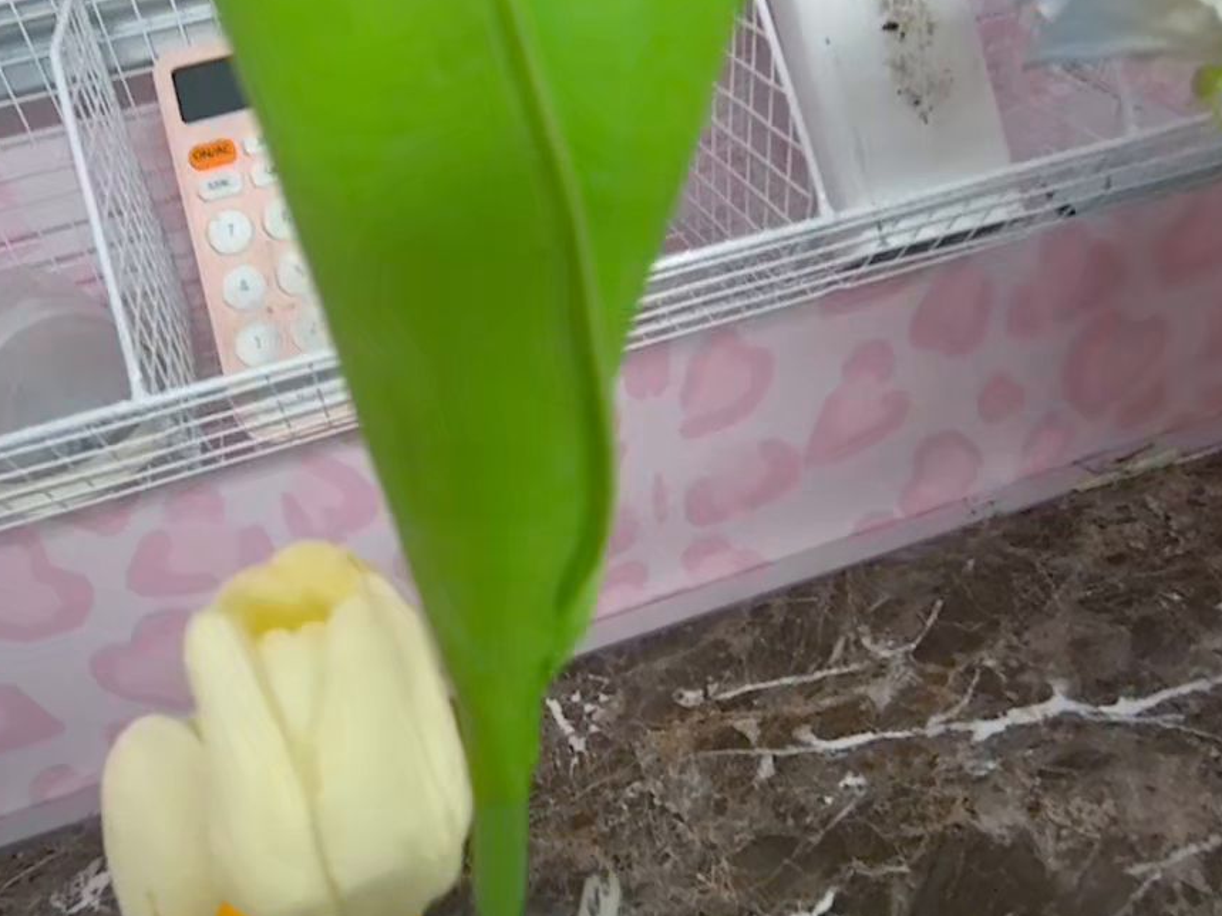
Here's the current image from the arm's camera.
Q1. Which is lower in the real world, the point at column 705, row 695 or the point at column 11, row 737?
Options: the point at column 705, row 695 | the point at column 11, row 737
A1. the point at column 705, row 695

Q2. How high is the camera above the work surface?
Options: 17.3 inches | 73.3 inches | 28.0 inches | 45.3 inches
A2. 17.3 inches

